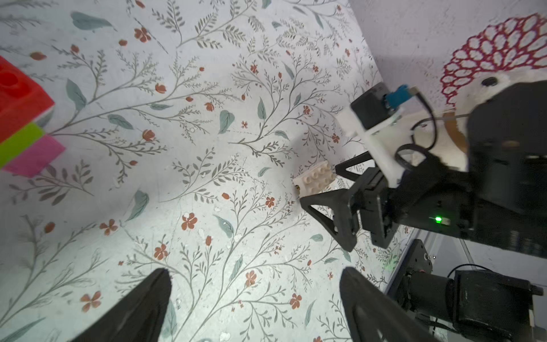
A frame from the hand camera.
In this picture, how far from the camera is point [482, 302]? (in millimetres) 279
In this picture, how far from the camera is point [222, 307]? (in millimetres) 200
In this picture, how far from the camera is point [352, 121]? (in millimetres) 193
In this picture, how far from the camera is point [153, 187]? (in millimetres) 192
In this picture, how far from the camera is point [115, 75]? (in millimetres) 194
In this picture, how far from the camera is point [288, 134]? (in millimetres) 295
